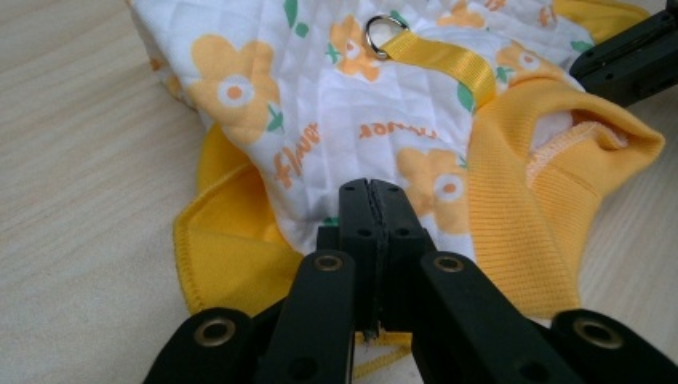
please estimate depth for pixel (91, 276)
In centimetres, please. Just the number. 10.2
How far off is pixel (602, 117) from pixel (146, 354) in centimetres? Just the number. 17.8
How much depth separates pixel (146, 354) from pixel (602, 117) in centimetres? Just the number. 3.9
